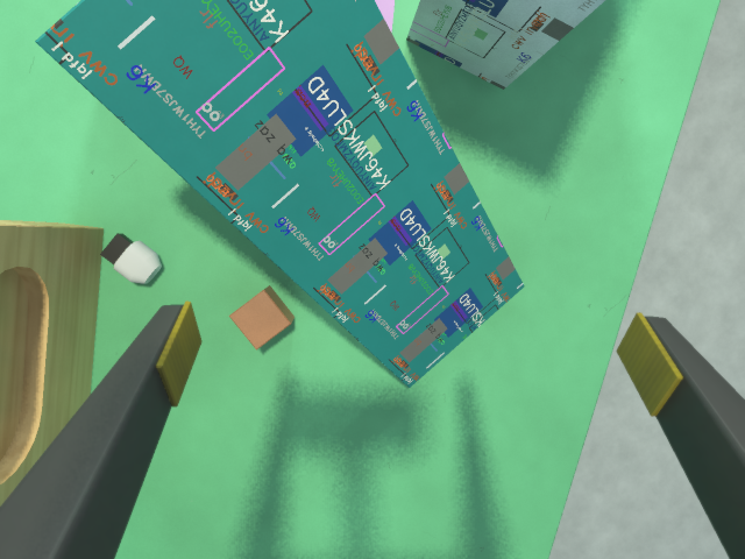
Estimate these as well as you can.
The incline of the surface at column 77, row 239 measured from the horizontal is 90 degrees.
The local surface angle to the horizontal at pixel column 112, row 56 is 34 degrees.
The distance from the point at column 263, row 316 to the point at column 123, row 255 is 0.08 m.
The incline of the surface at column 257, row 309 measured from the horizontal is 0 degrees.
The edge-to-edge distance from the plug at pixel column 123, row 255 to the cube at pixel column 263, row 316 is 0.05 m.
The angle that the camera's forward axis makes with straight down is 7 degrees.
